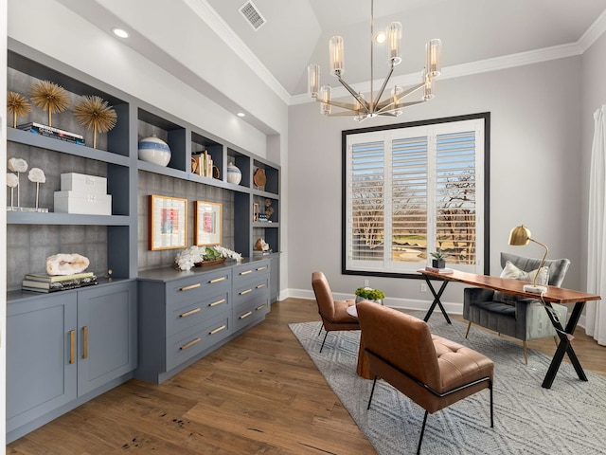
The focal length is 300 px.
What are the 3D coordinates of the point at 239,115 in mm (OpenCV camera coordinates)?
(-946, -1661, 4508)

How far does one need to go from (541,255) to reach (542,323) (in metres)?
1.64

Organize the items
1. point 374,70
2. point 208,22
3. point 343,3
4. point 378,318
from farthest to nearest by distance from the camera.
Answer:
point 374,70 > point 343,3 > point 208,22 > point 378,318

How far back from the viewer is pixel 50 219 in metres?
2.01

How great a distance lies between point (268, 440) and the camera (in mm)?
1927

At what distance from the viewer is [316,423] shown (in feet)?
6.88

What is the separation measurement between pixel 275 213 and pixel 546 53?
4579 millimetres

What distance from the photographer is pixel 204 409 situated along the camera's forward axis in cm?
223

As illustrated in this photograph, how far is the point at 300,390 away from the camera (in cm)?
252

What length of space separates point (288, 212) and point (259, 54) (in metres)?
2.57

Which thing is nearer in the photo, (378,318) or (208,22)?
(378,318)

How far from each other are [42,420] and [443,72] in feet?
19.6

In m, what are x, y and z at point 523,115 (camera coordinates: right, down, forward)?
(3.15, -1.60, 4.35)

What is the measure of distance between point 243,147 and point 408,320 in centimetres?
381

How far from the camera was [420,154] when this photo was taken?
4.80 m

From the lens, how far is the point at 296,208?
5590 mm

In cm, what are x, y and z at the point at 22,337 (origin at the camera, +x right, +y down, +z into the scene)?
(-169, 66, 183)

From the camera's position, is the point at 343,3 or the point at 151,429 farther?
the point at 343,3

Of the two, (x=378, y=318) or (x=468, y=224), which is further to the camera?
(x=468, y=224)

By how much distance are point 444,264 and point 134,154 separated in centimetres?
388

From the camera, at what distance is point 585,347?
3.38 meters

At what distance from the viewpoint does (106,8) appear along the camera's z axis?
2.34 meters

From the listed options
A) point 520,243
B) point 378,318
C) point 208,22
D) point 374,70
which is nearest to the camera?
point 378,318
